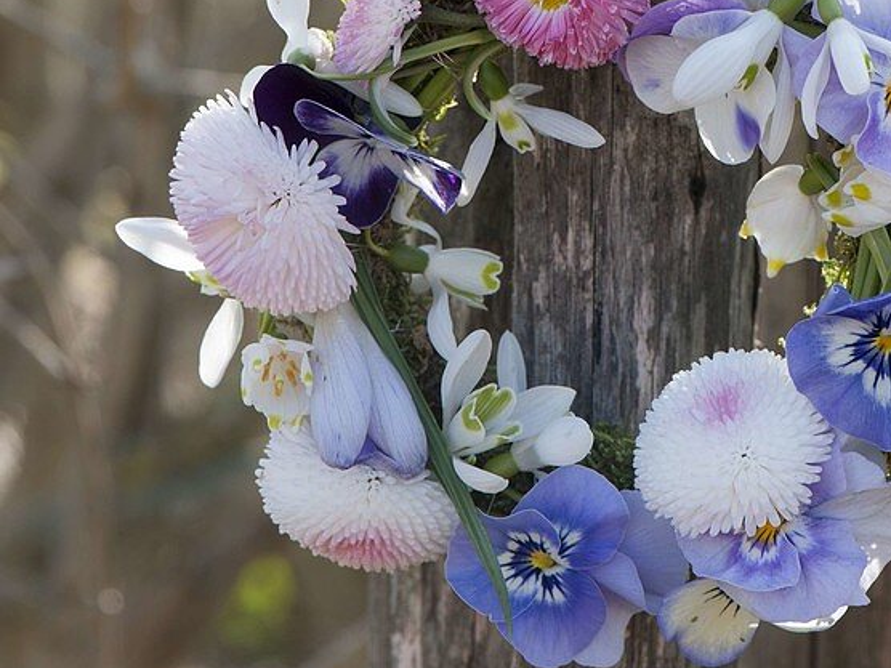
Looking at this photo, what's the depth of the purple pansy flower at (x=794, y=563)? Answer in a sentence.
=> Its depth is about 0.449 m.
What's the z-distance of the green leaf at (x=433, y=434) from the camera? Tell me briefly.
=> 0.472 m from the camera.
Distance of the blue viola flower at (x=568, y=567) from the lens? Tell me briefly.
=> Depth: 0.463 m.
What distance separates the flower wreath from the camera? Answer in a sentence.
=> Its depth is about 0.456 m.
distance from camera to the pink-tipped white daisy at (x=260, y=212)? Tell me briefly.
=> 0.457 m from the camera.
